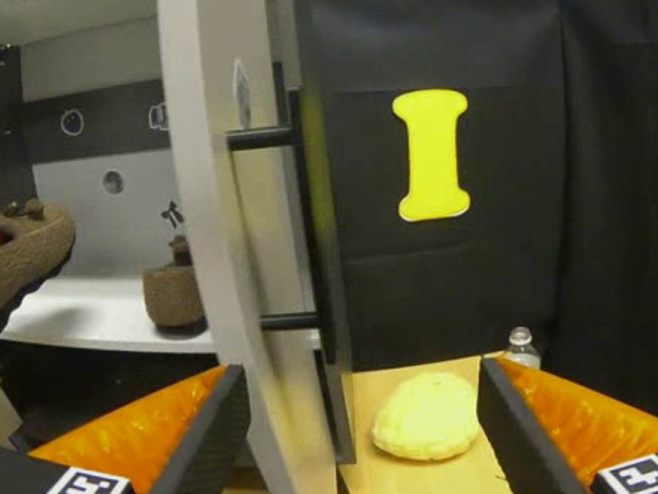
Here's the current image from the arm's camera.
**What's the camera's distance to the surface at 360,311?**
The depth is 46.1 in.

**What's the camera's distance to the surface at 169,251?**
The depth is 30.7 in.

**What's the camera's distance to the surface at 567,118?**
The depth is 40.2 in.

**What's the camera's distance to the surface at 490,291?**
The depth is 46.6 in.

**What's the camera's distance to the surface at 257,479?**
The depth is 25.2 in.

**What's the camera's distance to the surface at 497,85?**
The depth is 39.0 in.

